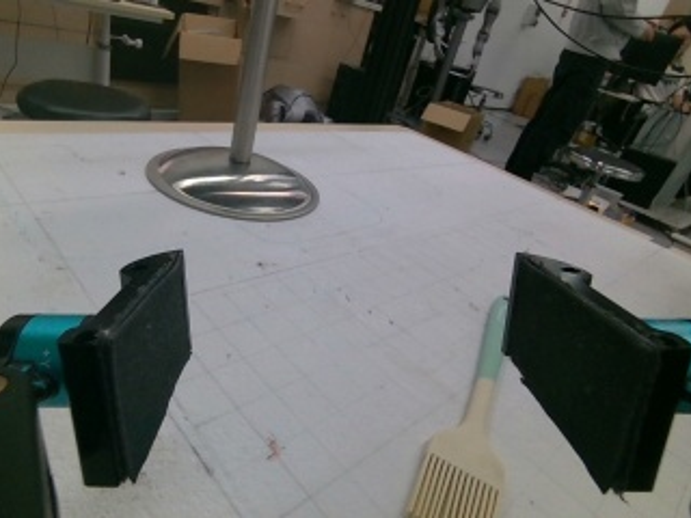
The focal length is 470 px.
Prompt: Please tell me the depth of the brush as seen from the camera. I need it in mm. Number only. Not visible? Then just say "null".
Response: 221

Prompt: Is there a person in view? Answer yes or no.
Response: yes

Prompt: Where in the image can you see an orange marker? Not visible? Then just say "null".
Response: null

